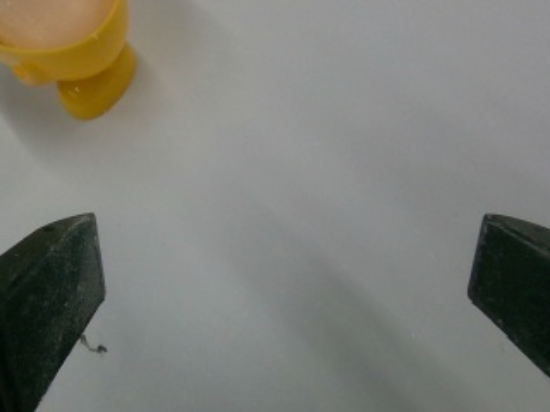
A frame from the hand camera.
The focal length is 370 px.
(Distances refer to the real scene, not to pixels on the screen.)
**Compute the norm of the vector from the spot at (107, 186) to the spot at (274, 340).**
10.4 centimetres

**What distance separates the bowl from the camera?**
15.3 centimetres

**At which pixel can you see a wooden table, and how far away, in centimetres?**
I don't see a wooden table.

